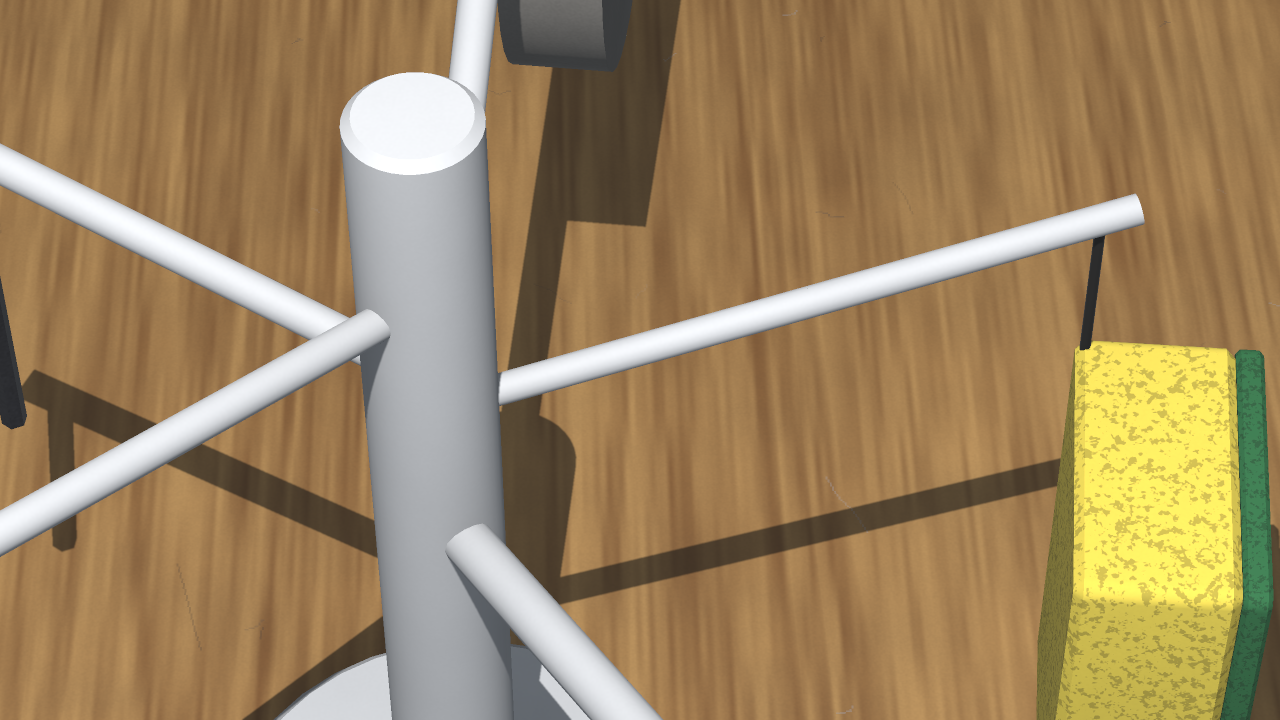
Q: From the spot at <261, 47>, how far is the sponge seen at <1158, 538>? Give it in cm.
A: 39.9 cm or so.
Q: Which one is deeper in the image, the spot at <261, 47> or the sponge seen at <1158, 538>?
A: It would be the spot at <261, 47>.
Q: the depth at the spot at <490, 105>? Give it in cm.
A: That's 104.8 cm.
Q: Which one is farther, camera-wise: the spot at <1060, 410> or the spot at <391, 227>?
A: The spot at <1060, 410> is further.
